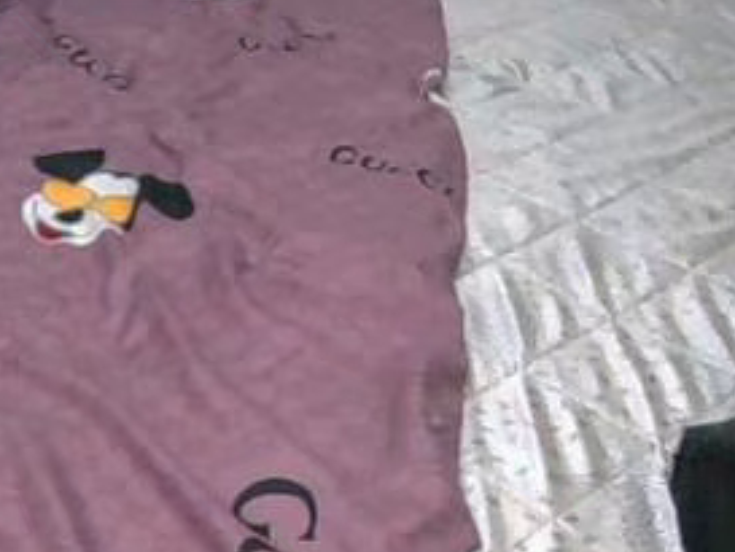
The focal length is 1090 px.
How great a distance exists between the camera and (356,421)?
586mm

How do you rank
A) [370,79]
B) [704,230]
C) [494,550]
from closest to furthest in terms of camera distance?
[494,550] → [704,230] → [370,79]

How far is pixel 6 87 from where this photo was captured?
0.923m

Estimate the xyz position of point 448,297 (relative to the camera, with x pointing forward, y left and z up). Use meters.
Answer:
(0.721, -0.050, -0.015)

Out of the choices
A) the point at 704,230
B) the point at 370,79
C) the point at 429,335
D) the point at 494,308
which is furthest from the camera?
the point at 370,79

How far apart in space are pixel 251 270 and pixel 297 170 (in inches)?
5.54

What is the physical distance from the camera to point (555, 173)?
3.036 feet

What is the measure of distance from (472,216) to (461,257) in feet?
0.239

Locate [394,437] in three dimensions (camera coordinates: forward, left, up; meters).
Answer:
(0.576, -0.013, -0.085)

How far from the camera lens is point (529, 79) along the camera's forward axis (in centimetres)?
108.3

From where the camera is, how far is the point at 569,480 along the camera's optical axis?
616 mm

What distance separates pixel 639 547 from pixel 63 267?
39.6cm

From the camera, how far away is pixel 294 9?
1110 millimetres

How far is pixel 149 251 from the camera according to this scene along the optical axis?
73.7cm

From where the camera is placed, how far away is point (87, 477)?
21.24 inches

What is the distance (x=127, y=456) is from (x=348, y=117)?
0.434m

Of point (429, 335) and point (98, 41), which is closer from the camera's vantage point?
point (429, 335)

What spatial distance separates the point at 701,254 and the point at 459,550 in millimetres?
398

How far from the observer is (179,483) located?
53.9 cm

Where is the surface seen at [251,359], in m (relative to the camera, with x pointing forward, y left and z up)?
(0.633, 0.067, -0.049)

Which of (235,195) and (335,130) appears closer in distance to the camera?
(235,195)

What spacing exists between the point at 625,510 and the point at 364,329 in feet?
0.589

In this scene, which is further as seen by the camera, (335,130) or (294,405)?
(335,130)
